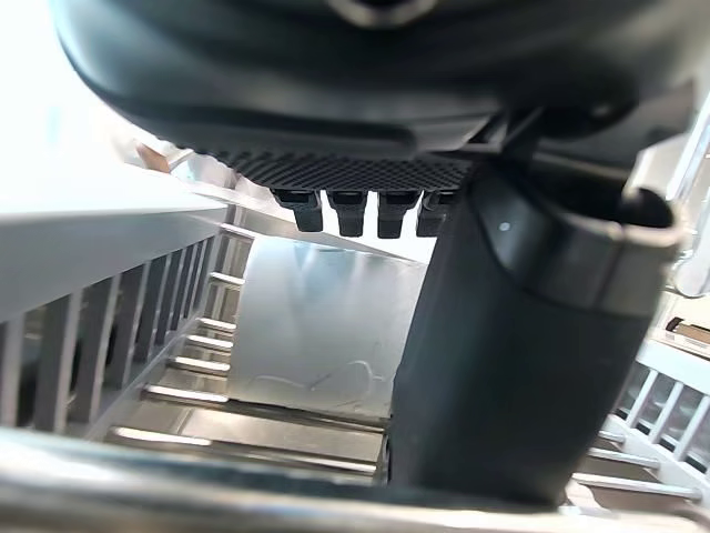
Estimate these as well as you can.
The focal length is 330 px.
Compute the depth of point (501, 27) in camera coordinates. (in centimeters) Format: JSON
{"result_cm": 3.9}
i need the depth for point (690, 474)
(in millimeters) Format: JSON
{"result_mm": 211}
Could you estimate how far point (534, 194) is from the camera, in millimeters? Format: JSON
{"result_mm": 48}
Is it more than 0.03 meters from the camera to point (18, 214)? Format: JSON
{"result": true}
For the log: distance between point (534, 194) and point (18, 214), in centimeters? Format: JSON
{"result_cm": 9.9}
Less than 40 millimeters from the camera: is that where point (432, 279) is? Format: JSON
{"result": false}
